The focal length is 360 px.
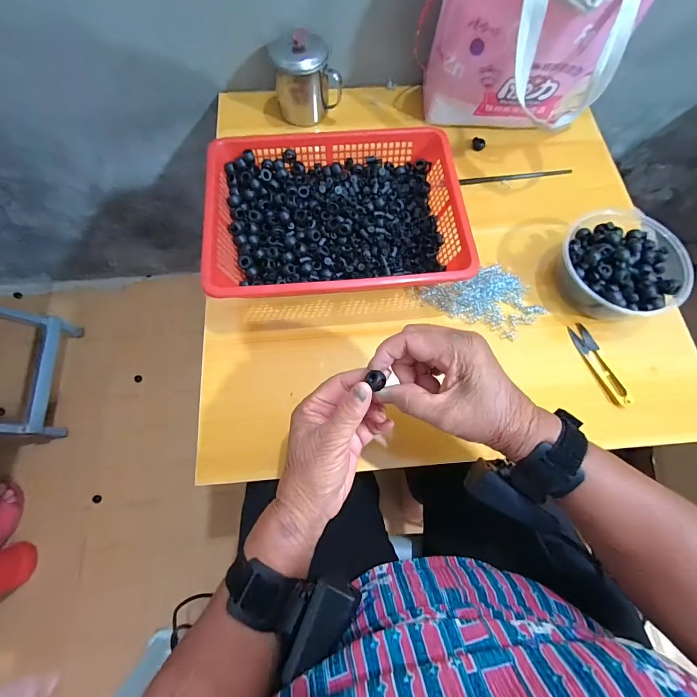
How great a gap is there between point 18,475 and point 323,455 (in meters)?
0.906

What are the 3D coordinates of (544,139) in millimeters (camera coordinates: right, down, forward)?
(298, -317, 549)

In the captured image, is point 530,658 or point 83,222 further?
point 83,222

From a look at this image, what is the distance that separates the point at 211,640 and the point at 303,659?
64 millimetres

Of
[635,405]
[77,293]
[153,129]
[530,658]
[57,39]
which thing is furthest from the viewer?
[77,293]

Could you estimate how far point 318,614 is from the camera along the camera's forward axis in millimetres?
258

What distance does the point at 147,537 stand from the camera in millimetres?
806

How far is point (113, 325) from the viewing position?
1.001 m

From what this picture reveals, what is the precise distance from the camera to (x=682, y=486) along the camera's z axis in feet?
2.343

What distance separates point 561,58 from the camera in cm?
43.2

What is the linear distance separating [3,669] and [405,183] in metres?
1.138

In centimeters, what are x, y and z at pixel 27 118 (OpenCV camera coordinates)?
(-54.0, -38.8, 60.9)

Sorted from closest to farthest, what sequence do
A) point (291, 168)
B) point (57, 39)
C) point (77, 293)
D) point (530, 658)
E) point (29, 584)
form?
point (530, 658), point (291, 168), point (57, 39), point (29, 584), point (77, 293)

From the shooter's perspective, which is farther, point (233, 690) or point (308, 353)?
point (308, 353)

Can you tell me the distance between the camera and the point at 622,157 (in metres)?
0.774

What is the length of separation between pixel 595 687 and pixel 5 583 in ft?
3.068

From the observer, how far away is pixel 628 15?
38.5cm

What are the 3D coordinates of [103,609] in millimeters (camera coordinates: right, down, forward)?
(-512, 546, 757)

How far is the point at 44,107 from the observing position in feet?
1.941

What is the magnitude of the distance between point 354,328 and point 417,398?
18.7cm

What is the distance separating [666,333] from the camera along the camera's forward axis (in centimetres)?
44.7

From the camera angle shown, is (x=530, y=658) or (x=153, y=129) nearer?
(x=530, y=658)
